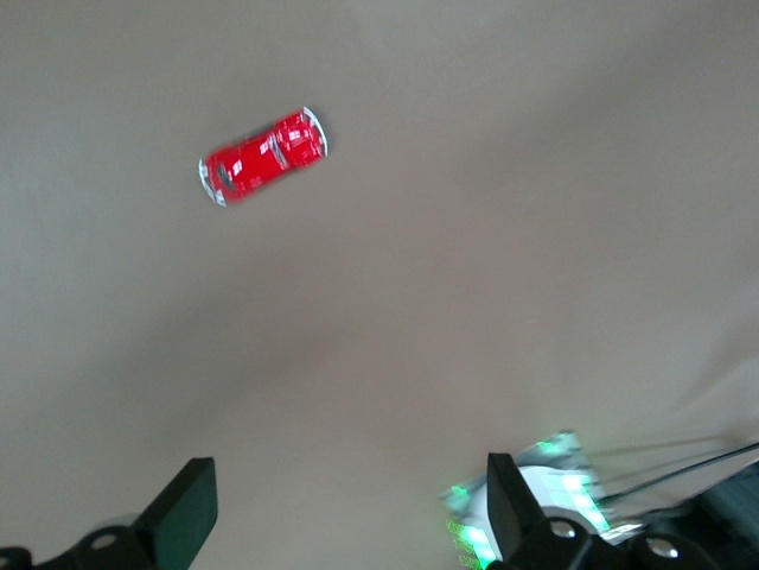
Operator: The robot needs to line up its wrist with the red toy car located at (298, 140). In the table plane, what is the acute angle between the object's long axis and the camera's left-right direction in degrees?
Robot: ~25 degrees.
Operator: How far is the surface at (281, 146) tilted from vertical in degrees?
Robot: ~87 degrees.
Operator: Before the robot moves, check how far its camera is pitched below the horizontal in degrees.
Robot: ~67 degrees.
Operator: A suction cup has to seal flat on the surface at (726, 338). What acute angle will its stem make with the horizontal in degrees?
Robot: ~90 degrees.
